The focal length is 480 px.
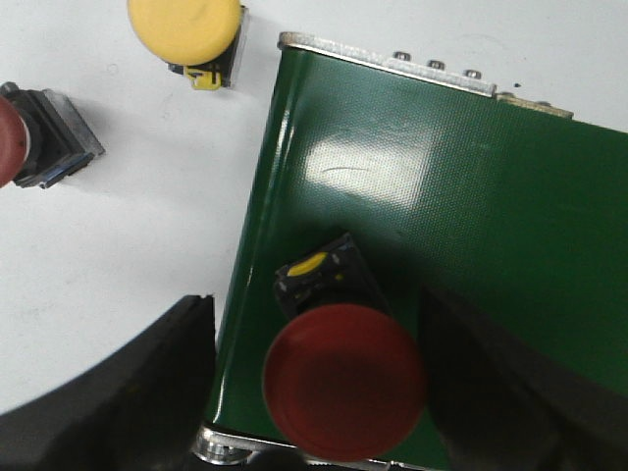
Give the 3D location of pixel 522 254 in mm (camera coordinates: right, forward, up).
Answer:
(81, 190, -15)

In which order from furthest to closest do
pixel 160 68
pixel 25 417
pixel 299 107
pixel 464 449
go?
pixel 160 68, pixel 299 107, pixel 464 449, pixel 25 417

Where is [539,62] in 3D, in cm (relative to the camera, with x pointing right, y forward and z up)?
(11.5, 25.0, 7.8)

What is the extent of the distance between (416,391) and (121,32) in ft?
0.699

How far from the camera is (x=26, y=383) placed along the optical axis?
25.7cm

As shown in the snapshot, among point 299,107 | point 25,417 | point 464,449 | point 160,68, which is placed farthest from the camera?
point 160,68

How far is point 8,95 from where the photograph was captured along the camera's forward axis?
20.1 cm

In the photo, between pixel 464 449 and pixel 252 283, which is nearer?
pixel 464 449

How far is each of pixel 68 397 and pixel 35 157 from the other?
0.157 m

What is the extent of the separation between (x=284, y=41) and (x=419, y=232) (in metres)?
0.087

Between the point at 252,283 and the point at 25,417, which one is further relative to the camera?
the point at 252,283

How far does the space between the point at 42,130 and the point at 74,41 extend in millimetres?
58

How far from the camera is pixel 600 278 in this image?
0.193m

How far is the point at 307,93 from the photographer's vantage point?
17.6cm

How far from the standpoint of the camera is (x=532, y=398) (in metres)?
0.068

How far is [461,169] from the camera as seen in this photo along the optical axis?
184 millimetres

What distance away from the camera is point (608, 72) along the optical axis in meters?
0.252

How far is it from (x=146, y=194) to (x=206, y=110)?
0.173 feet

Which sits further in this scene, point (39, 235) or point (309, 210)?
point (39, 235)

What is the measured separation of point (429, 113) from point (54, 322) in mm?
214

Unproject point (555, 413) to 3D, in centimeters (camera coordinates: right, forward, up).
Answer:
(3.1, 6.3, -2.6)

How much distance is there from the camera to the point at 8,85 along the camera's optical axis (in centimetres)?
20.0

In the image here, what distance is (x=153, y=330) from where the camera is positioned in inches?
3.67
